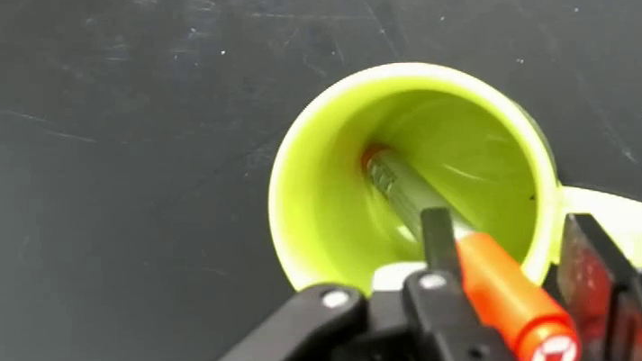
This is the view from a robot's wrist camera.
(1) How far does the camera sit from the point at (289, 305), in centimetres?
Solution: ~11.9 cm
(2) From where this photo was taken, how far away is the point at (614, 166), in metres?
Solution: ~0.256 m
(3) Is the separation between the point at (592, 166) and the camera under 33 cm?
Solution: yes
